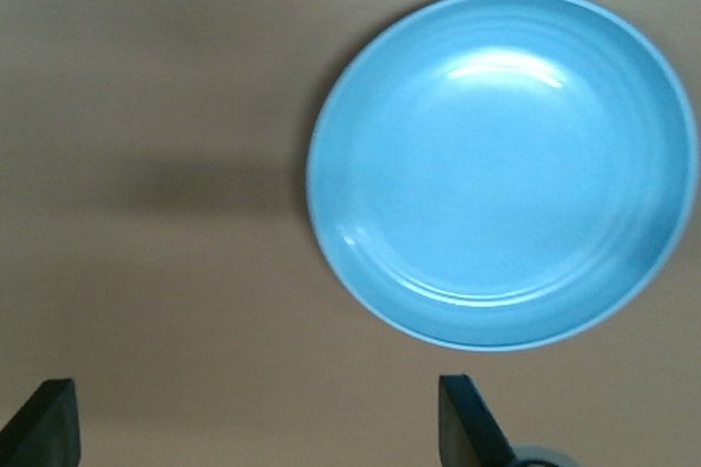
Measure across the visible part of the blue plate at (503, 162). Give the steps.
Physical span ≈ 19.6 cm
Opposite edges: (308, 169), (697, 169)
Span in the image = 697 - 308 = 389 px
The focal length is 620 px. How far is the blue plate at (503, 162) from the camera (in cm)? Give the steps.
Depth = focal length * physical span / span in the image = 620 * 19.6 / 389 = 31.2 cm
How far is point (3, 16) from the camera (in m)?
0.335
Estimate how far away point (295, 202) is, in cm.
35.2
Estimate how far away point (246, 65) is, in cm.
33.3
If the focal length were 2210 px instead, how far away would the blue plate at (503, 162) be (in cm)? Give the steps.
Depth = focal length * physical span / span in the image = 2210 * 19.6 / 389 = 111.4 cm
